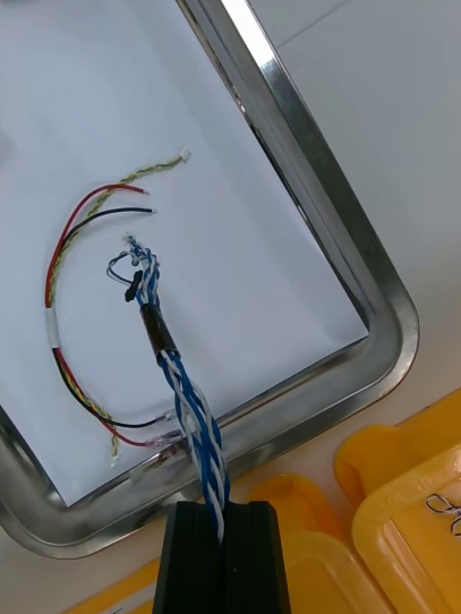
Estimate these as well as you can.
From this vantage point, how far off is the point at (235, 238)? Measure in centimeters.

25.1 cm, roughly.

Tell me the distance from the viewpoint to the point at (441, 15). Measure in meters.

0.233 m, roughly.

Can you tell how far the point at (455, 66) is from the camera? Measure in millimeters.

Somewhere near 238 mm.

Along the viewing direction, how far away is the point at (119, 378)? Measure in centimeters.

Its depth is about 26.5 cm.

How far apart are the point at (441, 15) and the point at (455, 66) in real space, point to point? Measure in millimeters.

Roughly 27 mm in a straight line.

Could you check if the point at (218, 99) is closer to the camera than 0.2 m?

No.

